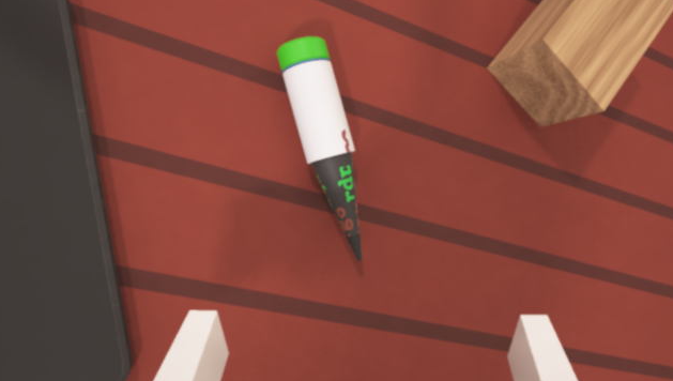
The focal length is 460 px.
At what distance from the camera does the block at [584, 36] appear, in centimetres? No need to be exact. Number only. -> 18
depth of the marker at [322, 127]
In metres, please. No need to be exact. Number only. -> 0.17
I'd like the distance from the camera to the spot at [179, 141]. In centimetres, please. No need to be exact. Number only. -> 17
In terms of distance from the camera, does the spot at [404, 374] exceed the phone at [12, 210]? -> yep
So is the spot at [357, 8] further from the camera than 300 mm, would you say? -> nope
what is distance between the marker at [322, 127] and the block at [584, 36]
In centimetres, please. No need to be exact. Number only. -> 11
